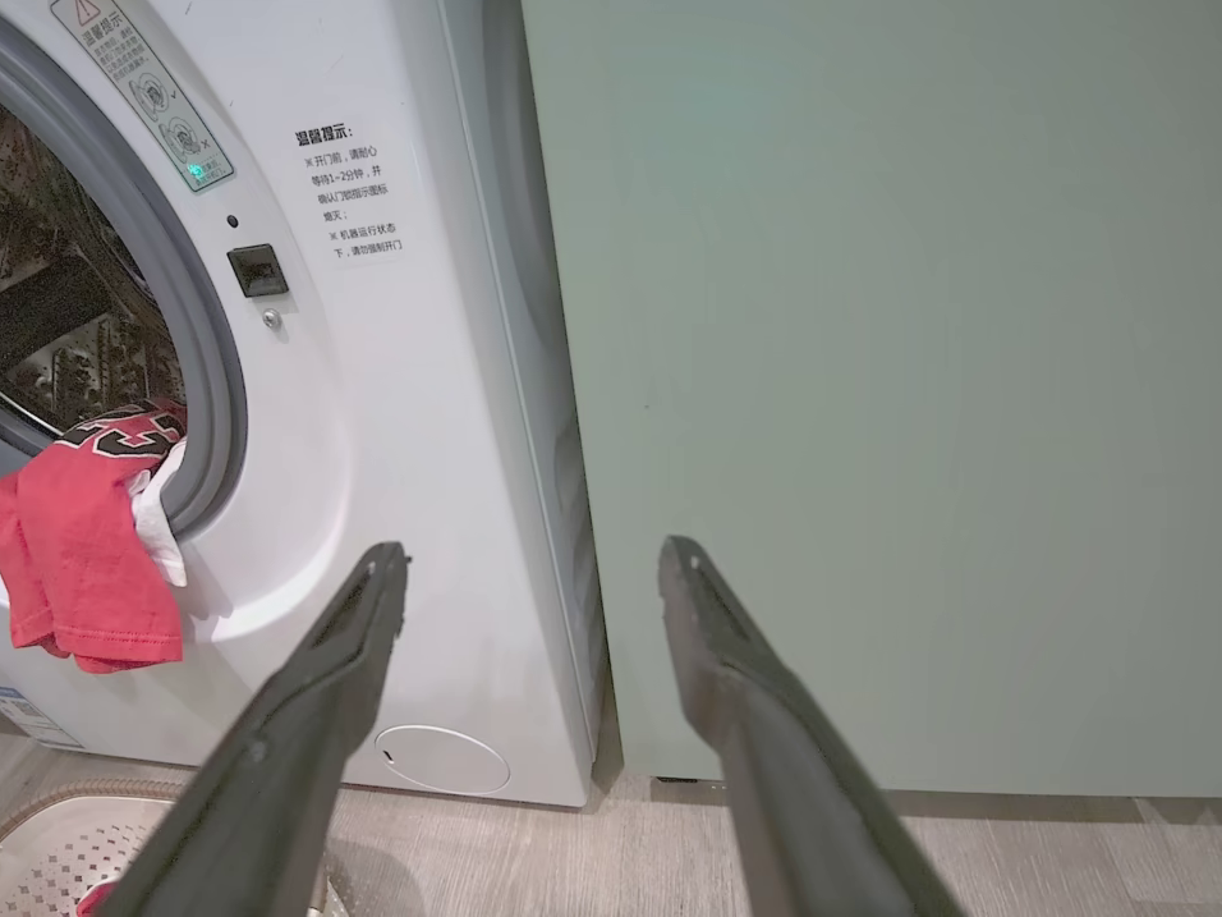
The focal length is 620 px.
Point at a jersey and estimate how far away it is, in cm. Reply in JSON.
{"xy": [86, 558], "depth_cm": 39.6}
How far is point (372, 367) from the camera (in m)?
0.279
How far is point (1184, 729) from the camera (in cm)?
34.6
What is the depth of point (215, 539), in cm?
40.7
